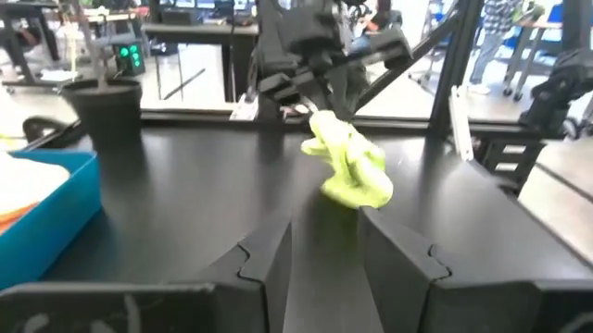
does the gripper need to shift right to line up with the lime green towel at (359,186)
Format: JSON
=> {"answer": true}
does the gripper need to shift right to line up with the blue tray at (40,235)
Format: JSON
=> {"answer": false}
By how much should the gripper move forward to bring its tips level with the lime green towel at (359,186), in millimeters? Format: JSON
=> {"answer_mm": 221}
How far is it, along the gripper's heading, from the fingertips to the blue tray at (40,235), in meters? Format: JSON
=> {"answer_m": 0.132}
